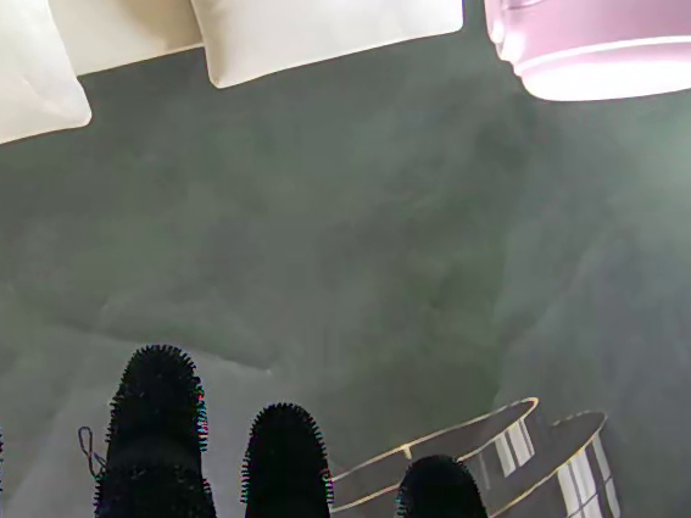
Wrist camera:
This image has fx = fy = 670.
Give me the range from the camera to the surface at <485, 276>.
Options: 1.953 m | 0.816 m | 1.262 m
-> 0.816 m
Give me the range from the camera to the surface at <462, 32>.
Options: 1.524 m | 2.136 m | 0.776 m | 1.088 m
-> 0.776 m
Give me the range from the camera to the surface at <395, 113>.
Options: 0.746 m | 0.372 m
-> 0.746 m
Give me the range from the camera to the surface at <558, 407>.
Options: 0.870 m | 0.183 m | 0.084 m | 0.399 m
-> 0.870 m
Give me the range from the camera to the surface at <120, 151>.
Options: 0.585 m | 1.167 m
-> 0.585 m
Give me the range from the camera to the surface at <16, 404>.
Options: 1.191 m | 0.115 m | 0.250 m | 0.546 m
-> 0.546 m
